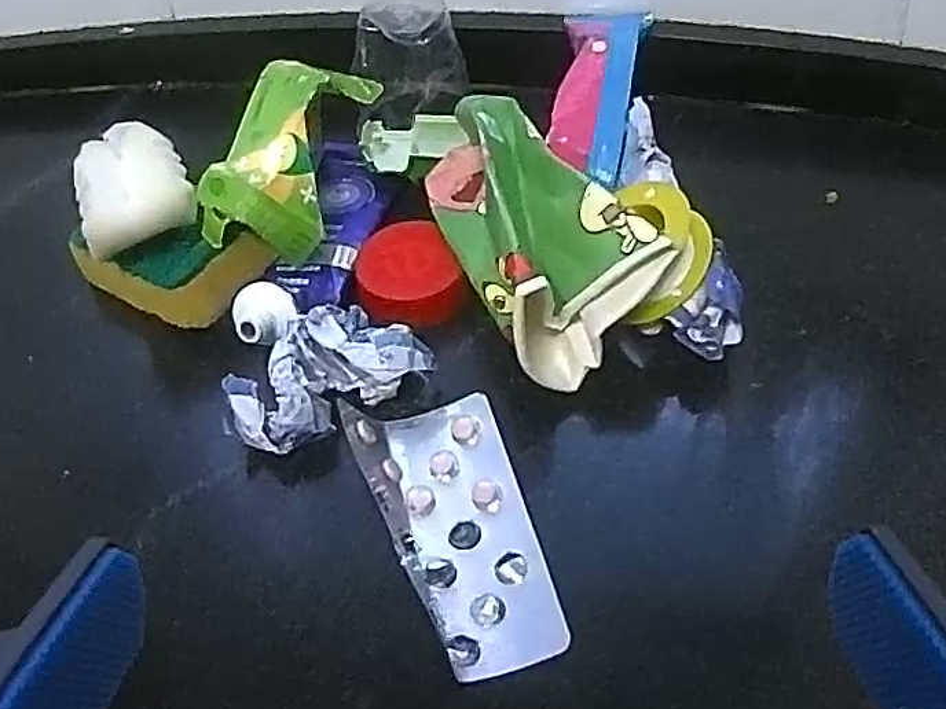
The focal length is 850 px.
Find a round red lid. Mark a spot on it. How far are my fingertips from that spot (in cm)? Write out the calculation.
Where the fingertips would meet: at (492, 546), depth ≈ 12.9 cm
Round red lid: at (411, 280), depth ≈ 34.9 cm
Forward = object depth - fingertip depth = 34.9 - 12.9 = 22.0 cm
Right of the fingertips ≈ -3.1 cm
Down from the fingertips ≈ -5.0 cm
Straight-line distance = √(forward² + right² + down²) = √(22.0² + (-3.1)² + (-5.0)²) = 22.8 cm
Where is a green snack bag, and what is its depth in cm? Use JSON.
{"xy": [259, 187], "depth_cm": 33.1}
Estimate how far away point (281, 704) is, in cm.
24.7
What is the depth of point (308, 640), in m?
0.261
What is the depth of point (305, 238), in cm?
34.8
